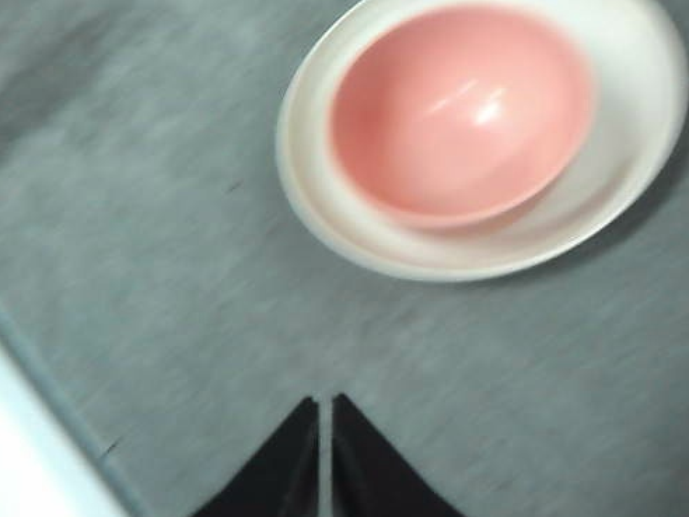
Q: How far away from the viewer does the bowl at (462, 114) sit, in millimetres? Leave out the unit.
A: 355
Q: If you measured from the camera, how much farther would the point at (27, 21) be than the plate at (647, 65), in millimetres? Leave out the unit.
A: 182
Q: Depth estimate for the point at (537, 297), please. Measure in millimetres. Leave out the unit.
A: 302
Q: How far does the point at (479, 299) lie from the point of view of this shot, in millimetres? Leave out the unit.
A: 310
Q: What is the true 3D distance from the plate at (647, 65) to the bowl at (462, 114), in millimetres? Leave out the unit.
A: 92
